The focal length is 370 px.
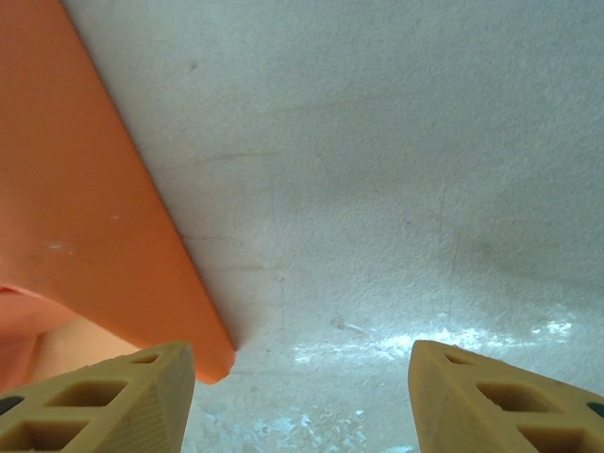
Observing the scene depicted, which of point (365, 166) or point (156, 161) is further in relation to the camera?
point (156, 161)

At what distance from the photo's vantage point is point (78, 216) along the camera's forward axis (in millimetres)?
126

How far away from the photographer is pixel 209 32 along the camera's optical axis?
0.13 metres

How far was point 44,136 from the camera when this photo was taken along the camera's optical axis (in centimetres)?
12.6

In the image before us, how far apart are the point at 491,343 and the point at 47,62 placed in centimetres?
18.4

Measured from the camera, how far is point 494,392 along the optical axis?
72 mm

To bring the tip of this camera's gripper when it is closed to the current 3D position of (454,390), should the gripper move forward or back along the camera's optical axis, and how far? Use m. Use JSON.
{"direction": "back", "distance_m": 0.025}

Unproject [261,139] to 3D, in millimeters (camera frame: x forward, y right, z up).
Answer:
(133, -14, 30)

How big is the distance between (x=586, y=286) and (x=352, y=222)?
0.225 ft

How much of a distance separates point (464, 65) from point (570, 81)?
0.084 feet

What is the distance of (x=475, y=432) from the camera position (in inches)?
2.42

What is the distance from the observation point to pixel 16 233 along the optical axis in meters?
0.11

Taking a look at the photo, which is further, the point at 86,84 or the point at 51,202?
the point at 86,84

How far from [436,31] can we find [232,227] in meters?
0.10

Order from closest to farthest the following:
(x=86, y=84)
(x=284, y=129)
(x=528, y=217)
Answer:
(x=528, y=217) → (x=284, y=129) → (x=86, y=84)

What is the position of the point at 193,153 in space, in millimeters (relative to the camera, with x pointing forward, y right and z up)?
(146, -42, 28)

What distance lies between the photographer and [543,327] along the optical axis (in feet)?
0.36

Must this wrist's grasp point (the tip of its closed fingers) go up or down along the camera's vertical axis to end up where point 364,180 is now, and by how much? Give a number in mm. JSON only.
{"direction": "up", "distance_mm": 48}

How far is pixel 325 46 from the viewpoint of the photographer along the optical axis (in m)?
0.12

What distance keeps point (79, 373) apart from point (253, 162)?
0.09 metres

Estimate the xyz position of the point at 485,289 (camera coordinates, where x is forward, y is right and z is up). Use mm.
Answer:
(113, 57, -20)

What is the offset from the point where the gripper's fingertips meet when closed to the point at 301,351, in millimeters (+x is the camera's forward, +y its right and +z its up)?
(54, 0, -17)

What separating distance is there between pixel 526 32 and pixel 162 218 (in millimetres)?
139

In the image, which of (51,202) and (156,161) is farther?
(156,161)

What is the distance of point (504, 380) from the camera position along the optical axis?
0.07 m

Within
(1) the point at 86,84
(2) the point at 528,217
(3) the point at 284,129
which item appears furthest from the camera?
(1) the point at 86,84

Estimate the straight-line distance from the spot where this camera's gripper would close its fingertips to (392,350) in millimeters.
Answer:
50
